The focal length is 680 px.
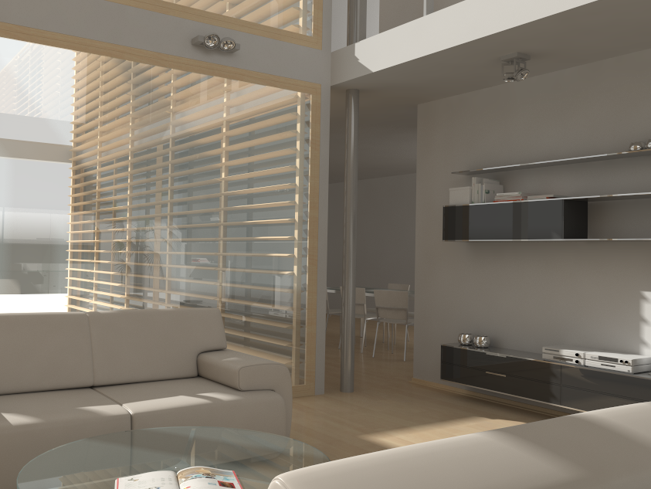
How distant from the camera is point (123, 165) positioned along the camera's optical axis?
4.92 meters

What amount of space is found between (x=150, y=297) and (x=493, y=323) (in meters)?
2.88

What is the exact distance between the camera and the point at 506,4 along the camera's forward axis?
4.48 meters

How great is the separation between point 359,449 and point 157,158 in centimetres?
253

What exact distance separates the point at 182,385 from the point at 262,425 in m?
0.55

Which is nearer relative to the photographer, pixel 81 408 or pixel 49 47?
pixel 81 408

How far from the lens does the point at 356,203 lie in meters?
6.13

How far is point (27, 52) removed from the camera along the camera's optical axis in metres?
4.53

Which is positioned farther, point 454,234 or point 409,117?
point 409,117

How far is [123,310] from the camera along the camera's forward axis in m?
4.14

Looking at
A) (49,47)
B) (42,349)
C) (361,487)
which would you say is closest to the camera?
(361,487)

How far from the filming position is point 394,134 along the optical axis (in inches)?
328

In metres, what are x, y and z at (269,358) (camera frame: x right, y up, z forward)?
(-0.46, -0.94, 5.66)

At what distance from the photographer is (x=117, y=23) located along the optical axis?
16.1 ft

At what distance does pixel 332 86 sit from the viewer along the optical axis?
6.06m

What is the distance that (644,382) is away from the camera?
14.8 feet

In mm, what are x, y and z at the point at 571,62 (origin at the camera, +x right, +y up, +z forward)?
(1857, 1374, 5227)

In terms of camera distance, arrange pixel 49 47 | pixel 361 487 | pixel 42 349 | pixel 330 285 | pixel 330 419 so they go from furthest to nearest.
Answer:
1. pixel 330 285
2. pixel 330 419
3. pixel 49 47
4. pixel 42 349
5. pixel 361 487

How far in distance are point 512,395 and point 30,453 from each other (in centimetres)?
361

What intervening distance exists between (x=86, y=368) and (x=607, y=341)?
361 centimetres

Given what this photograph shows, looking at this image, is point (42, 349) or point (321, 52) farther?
point (321, 52)

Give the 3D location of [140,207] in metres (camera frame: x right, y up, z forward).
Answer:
(-1.36, 0.27, 5.00)

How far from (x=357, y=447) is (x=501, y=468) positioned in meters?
3.17
